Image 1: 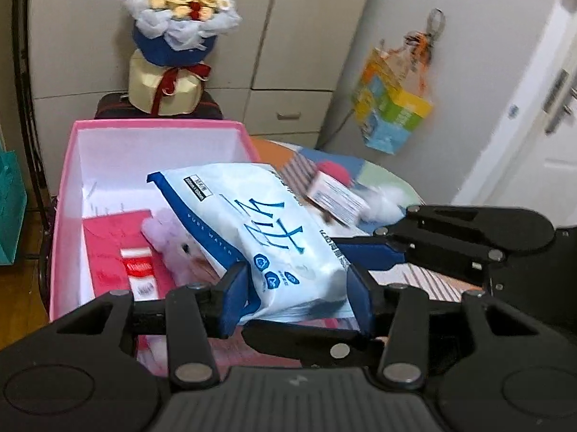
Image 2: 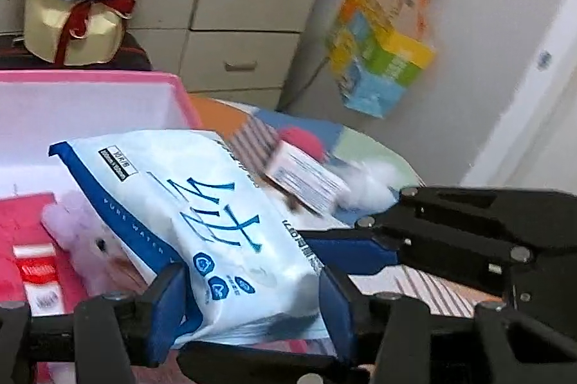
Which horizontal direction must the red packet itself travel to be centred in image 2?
right
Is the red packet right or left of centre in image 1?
left
